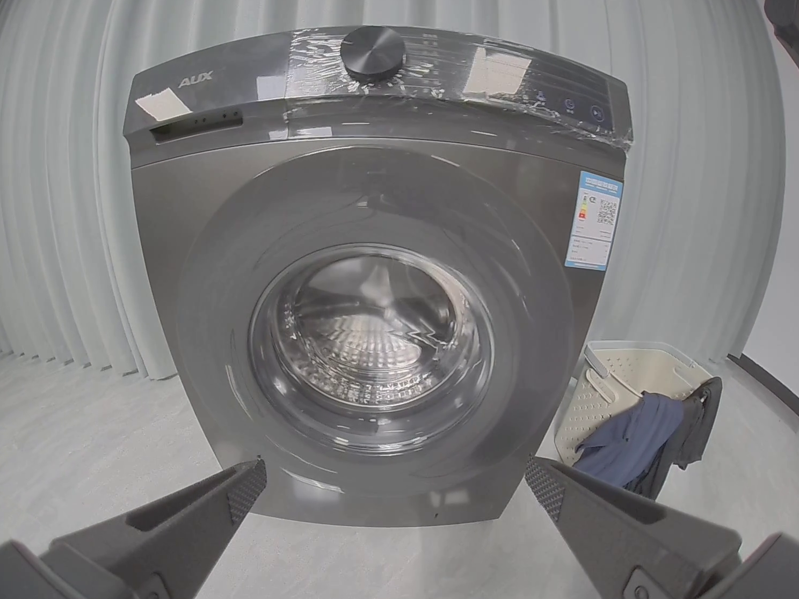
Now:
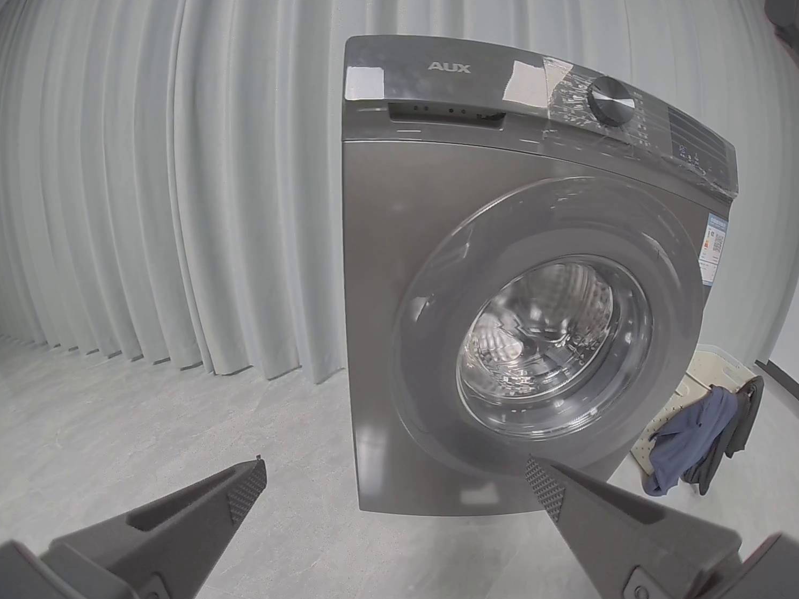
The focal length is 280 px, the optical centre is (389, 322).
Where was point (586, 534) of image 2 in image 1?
on the gripper
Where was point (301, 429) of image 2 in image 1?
hidden
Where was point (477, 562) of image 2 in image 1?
[355, 574]
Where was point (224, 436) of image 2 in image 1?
[147, 437]
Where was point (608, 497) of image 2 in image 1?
on the gripper
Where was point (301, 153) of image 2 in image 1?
hidden
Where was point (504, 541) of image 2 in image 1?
[390, 555]
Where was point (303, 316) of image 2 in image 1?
hidden
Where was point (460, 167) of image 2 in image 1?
[211, 173]
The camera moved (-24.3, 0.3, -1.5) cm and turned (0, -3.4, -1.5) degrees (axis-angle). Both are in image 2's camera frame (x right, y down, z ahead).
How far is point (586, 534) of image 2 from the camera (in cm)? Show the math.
In image 1: it moves with the camera, so can't triangulate
Estimated depth ≈ 5.7 cm
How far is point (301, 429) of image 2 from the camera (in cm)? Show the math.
In image 1: hidden, so can't triangulate
Estimated depth ≈ 81.2 cm
